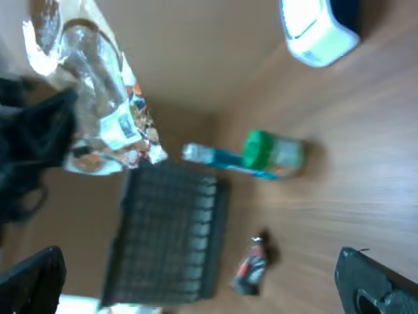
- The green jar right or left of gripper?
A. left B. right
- B.
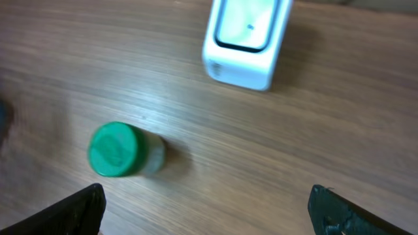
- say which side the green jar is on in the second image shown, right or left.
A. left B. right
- A.
